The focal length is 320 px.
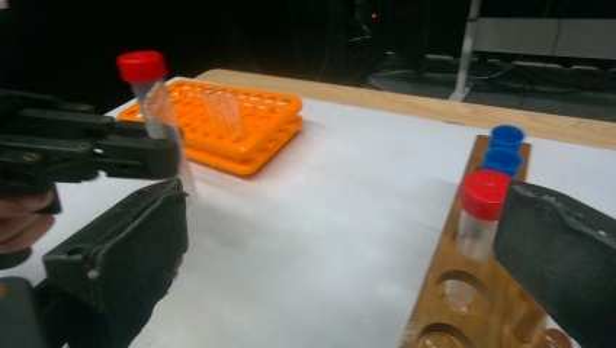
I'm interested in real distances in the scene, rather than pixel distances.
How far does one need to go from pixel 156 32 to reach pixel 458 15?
5.366ft

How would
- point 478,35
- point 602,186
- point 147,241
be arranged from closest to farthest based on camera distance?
point 147,241
point 602,186
point 478,35

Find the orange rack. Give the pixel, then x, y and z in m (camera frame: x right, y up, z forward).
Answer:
(233,123), at (-0.077, 0.052, 0.329)

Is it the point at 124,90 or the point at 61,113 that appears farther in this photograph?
the point at 124,90

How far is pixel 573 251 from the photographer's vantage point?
0.211 ft

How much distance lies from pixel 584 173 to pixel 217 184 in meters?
0.38

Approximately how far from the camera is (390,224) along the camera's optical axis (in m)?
0.29

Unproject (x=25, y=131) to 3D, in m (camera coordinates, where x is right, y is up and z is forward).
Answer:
(-0.164, 0.025, 0.183)

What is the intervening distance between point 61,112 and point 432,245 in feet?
0.93

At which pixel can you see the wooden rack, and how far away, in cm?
(465, 289), 14.0 cm

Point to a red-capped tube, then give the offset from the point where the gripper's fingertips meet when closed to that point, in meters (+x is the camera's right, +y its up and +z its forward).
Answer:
(481, 218), offset (0.064, -0.012, 0.019)

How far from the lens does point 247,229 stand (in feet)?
1.00

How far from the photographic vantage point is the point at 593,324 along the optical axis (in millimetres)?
62

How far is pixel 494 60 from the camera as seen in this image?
1881 mm

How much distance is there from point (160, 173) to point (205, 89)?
0.32m

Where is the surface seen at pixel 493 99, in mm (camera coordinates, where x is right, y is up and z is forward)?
(945, 378, 1596)

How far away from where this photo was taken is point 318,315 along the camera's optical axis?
23.1 cm

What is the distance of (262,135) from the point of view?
350 mm

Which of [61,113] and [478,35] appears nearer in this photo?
[61,113]

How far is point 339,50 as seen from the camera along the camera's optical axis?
5.220 ft
